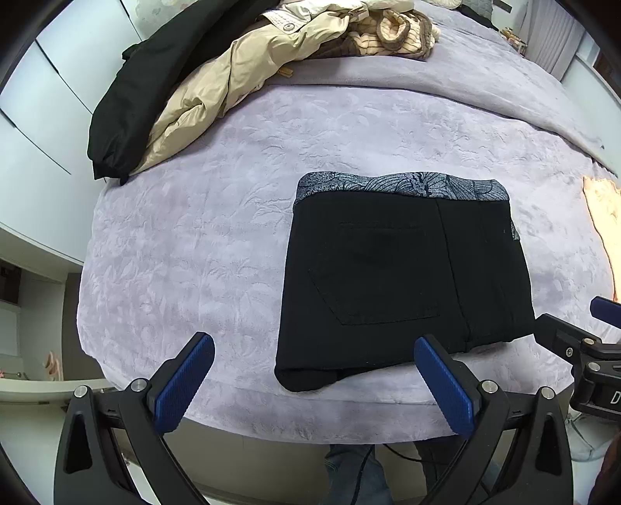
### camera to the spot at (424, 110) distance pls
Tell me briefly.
The depth of the spot at (424, 110) is 32.9 cm.

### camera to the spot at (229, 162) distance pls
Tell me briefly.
The depth of the spot at (229, 162) is 33.1 cm.

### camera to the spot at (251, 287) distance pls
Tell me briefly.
The depth of the spot at (251, 287) is 27.4 cm.

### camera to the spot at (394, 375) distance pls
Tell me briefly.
The depth of the spot at (394, 375) is 22.4 cm.

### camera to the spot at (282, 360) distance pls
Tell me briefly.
The depth of the spot at (282, 360) is 19.6 cm.

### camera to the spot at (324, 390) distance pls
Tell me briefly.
The depth of the spot at (324, 390) is 22.7 cm.

